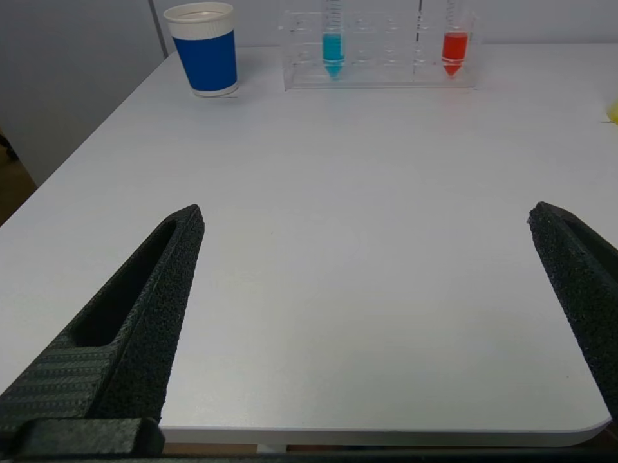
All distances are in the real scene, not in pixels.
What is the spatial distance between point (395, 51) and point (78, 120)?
693mm

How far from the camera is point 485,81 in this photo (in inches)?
20.23

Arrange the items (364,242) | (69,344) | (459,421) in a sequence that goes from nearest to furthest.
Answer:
1. (69,344)
2. (459,421)
3. (364,242)

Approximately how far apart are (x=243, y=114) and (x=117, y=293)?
42.0 cm

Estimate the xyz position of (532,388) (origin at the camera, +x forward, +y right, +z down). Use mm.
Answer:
(215, 120, 85)

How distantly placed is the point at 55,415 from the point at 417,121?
436 mm

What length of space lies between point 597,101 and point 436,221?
0.307 m

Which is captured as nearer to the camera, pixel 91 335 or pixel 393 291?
pixel 91 335

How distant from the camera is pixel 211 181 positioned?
15.07 inches

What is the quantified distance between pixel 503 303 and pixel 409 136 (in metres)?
0.219

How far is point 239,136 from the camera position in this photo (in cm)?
44.1

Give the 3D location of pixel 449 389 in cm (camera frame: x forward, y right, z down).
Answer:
(21.9, 7.6, 8.5)

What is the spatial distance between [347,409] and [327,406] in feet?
0.036

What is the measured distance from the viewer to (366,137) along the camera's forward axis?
423 mm

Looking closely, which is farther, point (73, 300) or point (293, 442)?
point (73, 300)

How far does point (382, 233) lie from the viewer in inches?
12.36

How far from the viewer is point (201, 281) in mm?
292

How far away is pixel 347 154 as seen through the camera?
40.2cm

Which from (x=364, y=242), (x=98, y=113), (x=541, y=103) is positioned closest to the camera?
(x=364, y=242)

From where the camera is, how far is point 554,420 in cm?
20.1

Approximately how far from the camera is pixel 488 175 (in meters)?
0.360

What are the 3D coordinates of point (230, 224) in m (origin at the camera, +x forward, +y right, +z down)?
(0.335, -0.062, -0.005)

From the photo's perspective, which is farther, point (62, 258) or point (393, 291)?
point (62, 258)
